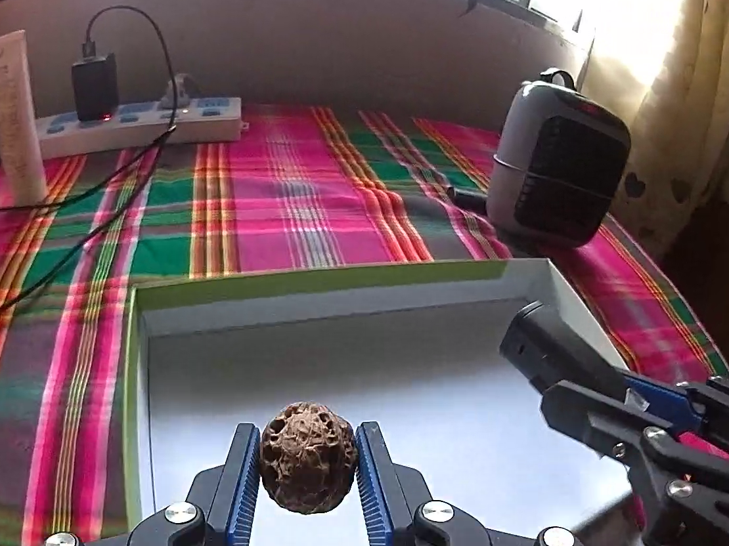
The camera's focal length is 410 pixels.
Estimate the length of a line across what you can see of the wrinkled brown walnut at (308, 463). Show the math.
True size: about 3.2 cm
Edges: (308, 401), (308, 514)
Size in the image = 514 - 401 = 113 px
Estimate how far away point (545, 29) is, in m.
0.443
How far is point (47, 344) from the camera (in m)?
0.184
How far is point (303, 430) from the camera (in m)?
0.106
